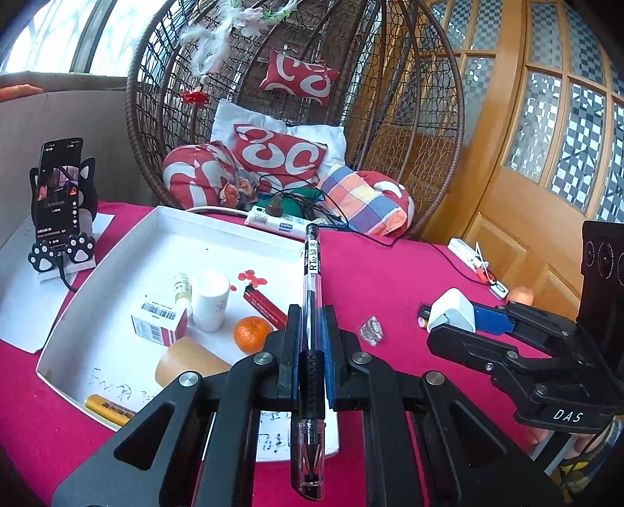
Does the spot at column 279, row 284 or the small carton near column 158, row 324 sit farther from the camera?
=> spot at column 279, row 284
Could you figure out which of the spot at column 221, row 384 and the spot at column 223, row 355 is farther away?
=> spot at column 223, row 355
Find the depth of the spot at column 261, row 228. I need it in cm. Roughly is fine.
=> 44
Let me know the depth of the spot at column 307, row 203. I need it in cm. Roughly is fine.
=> 72
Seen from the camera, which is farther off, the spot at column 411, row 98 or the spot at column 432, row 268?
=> spot at column 411, row 98
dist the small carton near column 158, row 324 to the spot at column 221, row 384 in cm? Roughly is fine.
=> 15
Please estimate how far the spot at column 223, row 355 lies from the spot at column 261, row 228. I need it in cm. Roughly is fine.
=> 28
